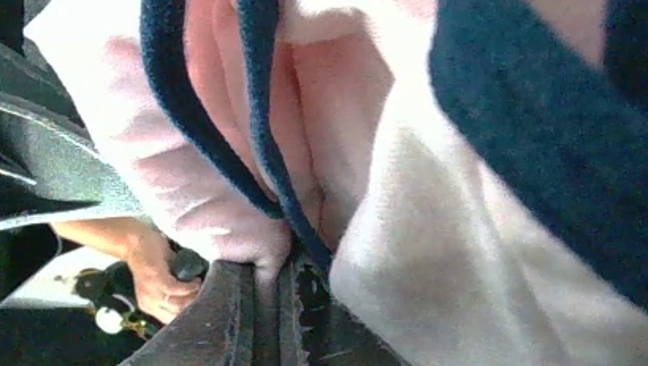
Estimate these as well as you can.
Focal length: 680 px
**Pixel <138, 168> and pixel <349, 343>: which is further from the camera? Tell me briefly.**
Farther: pixel <138, 168>

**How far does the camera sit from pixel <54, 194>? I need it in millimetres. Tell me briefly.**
140mm from the camera.

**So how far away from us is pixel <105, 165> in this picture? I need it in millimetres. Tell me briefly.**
Approximately 126mm.

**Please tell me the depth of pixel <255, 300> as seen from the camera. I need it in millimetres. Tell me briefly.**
The depth is 104mm.

